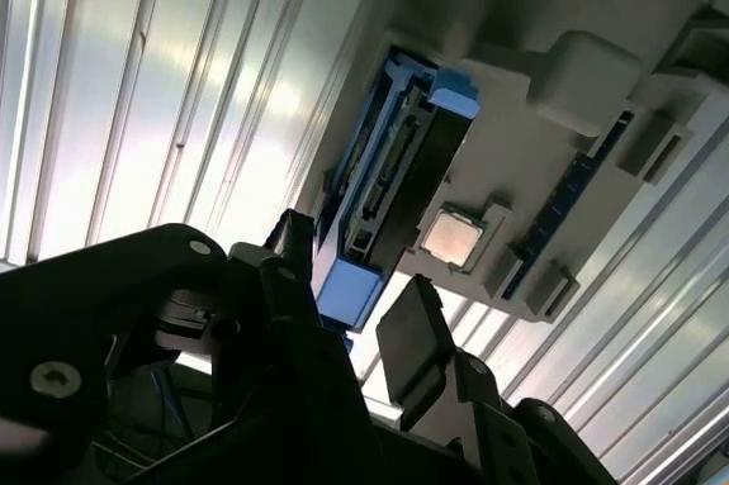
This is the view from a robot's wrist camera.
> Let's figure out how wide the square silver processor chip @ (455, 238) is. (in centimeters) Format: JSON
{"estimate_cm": 3.1}
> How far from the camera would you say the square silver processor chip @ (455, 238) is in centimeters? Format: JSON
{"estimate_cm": 34.4}
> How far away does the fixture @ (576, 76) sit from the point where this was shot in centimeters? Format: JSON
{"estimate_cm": 17.5}
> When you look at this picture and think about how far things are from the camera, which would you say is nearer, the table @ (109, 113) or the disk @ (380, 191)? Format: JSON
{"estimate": "disk"}
